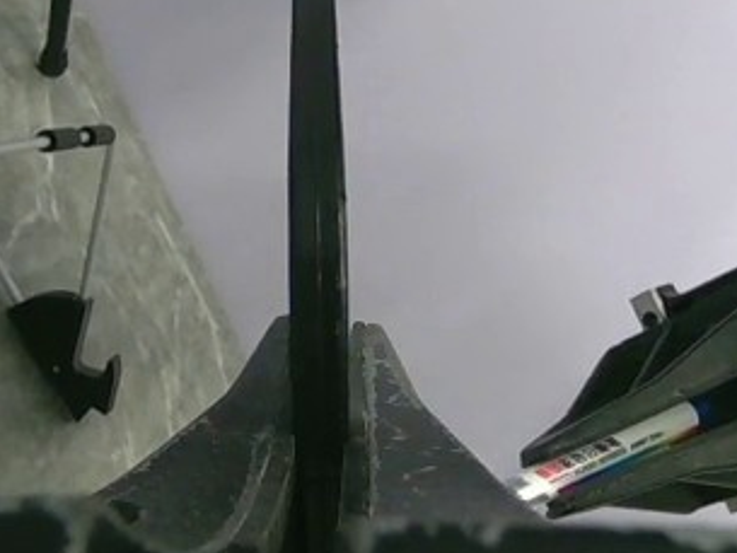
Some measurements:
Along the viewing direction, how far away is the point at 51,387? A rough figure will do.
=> ~51 cm
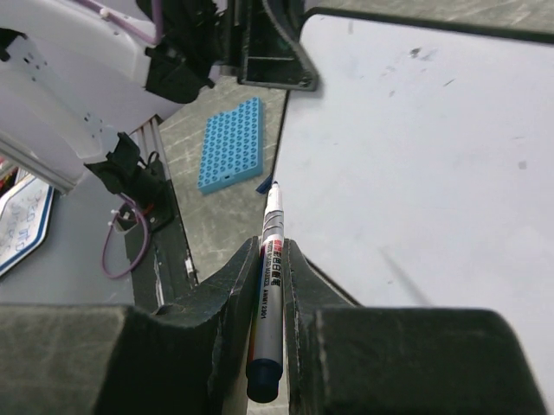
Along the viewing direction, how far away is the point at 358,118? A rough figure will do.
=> ~25 cm
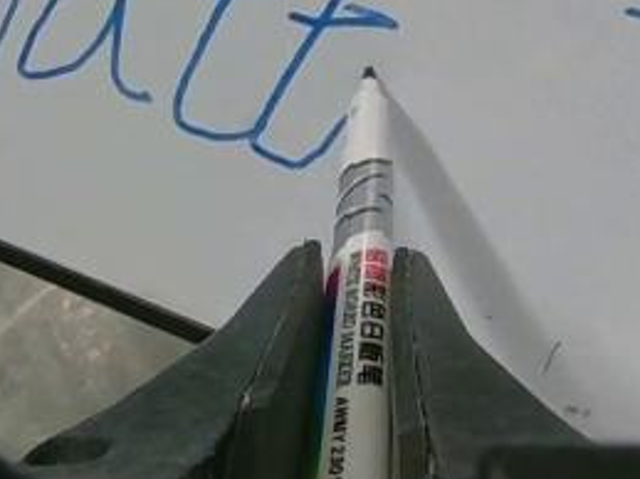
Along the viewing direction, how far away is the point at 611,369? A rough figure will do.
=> ~21 cm
